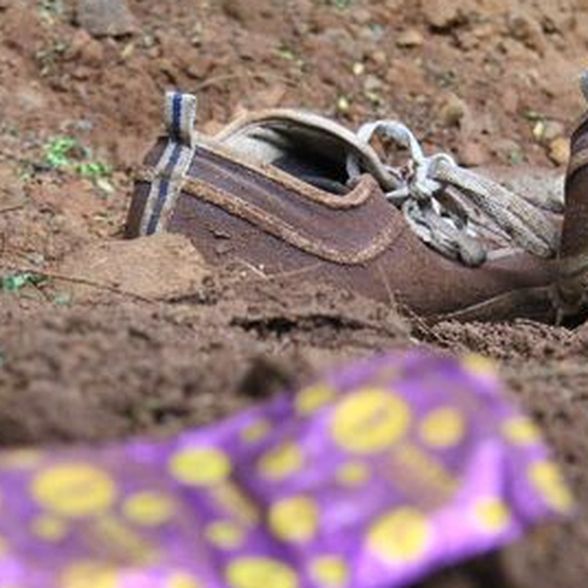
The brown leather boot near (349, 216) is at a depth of 102.7 centimetres.
